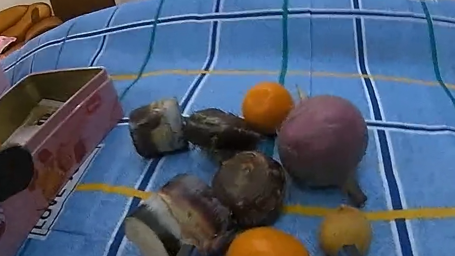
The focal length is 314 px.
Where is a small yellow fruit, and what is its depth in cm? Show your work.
Location: (345, 227)
Edges: (318, 234), (371, 227)
Size in the image = √((371 − 318)² + (234 − 227)²) = 53 px
Actual size ≈ 2.5 cm
Distance = focal length × actual size / size in the image = 314 × 2.5 / 53 = 14.8 cm
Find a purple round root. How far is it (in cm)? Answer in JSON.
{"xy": [321, 141], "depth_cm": 14.8}
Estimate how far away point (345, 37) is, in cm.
28.6
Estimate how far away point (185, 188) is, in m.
0.141
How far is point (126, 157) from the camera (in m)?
0.214
